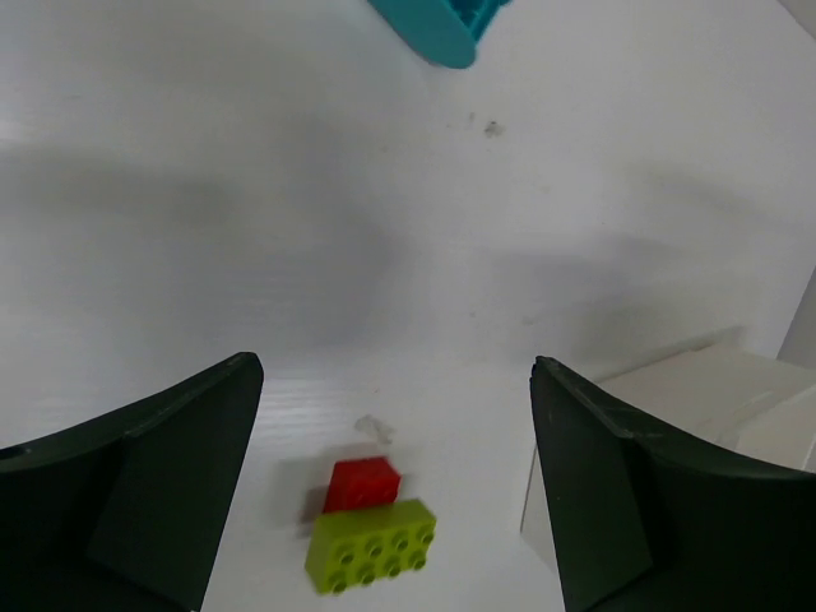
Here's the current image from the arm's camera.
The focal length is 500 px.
What's the straight-line gap from fingertip to the small green brick located at (361,547), in inches? Roughly is fine. Tell me briefly.
Answer:
Around 5 in, I'd say.
How far are the fingers' ends from the red lego located at (364,483), in inches? Roughly is fine. Tell me briefly.
Answer:
The red lego located at (364,483) is 5 in away.
